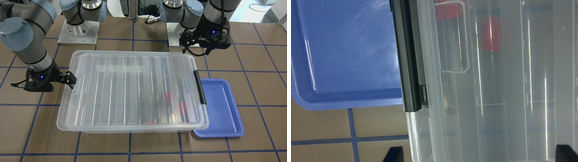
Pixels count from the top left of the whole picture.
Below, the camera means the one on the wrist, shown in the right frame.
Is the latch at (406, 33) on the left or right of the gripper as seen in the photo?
left
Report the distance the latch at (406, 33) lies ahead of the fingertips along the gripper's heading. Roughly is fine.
13cm
